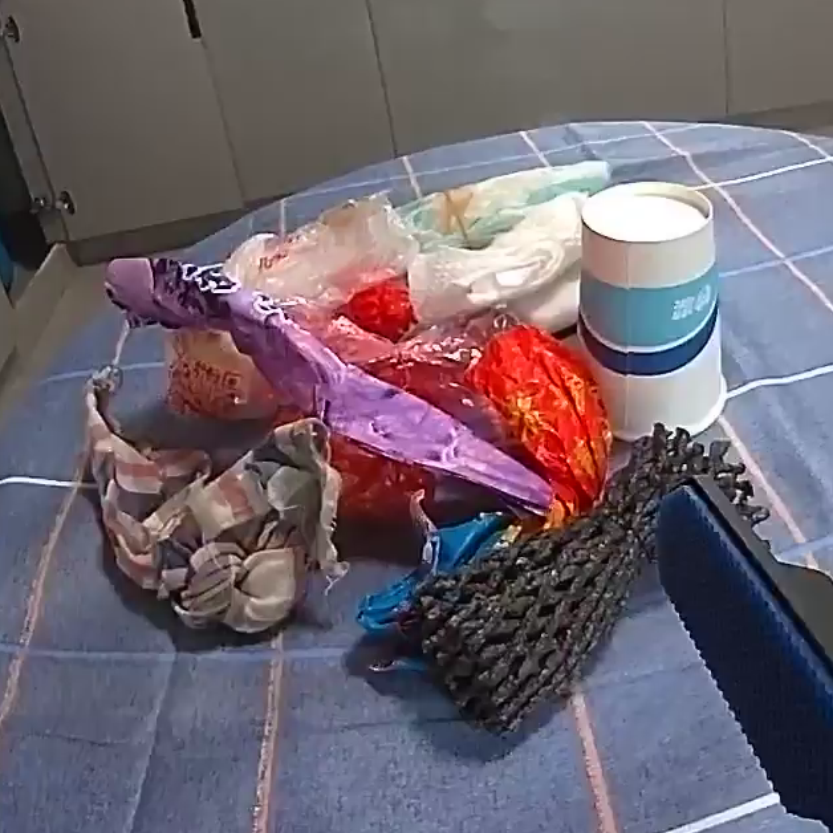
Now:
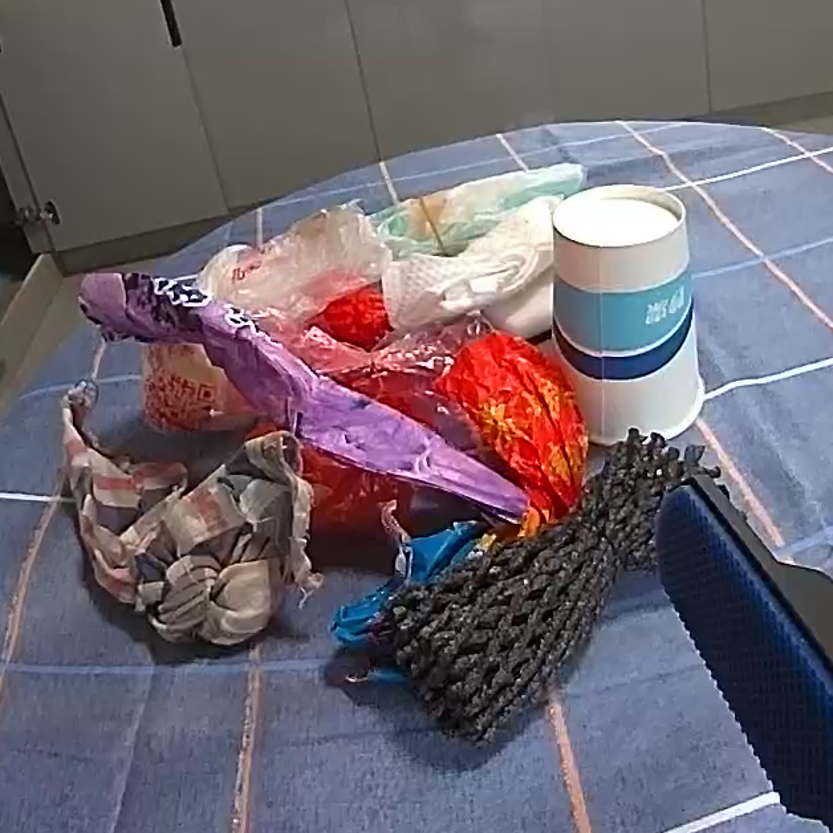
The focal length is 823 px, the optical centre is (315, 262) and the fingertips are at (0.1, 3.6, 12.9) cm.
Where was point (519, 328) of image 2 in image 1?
[544, 322]
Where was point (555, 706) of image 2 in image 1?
[578, 698]
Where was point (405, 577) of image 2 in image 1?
[431, 567]
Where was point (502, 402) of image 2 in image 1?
[529, 395]
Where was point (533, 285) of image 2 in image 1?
[560, 280]
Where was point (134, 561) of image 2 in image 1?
[158, 547]
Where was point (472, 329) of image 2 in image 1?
[498, 322]
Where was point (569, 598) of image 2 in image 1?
[596, 589]
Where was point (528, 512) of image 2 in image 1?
[553, 505]
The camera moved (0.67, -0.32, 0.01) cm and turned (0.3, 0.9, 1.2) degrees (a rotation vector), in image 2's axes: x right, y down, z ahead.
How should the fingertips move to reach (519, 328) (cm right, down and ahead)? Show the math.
Same point in image 1: (544, 322)
Lens distortion: too large to triangulate
Estimated depth ≈ 35.8 cm
Right of the camera ≈ 9.1 cm
Down from the camera ≈ 2.9 cm
From the fingertips = (right, down, depth) - fingertips = (9.1, 2.9, 35.8) - (0.1, 3.6, 12.9) = (9.0, -0.7, 22.9) cm
Between the fingers? no
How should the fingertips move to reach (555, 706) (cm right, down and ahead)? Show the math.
Same point in image 1: (578, 698)
Lens distortion: too large to triangulate
Estimated depth ≈ 21.0 cm
Right of the camera ≈ 7.1 cm
Down from the camera ≈ 13.1 cm
From the fingertips = (right, down, depth) - fingertips = (7.1, 13.1, 21.0) - (0.1, 3.6, 12.9) = (7.0, 9.5, 8.1) cm
Between the fingers? no
